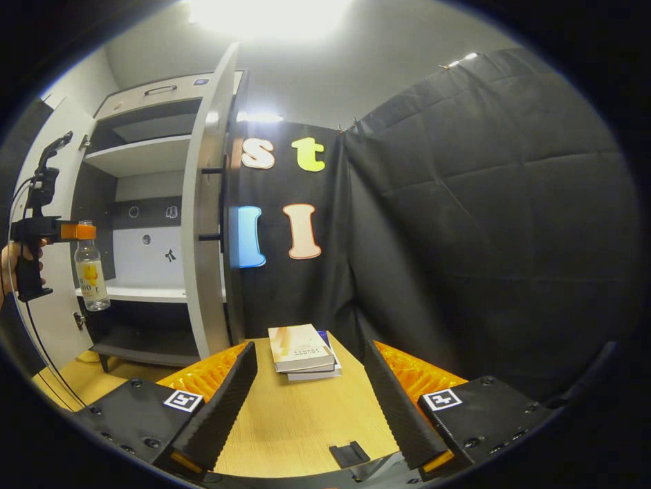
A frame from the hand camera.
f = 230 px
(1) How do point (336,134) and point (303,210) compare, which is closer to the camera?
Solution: point (303,210)
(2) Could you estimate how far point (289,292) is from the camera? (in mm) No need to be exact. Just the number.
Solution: 1077
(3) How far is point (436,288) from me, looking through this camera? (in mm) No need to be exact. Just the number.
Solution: 768
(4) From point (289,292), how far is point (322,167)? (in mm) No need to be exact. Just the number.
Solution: 855
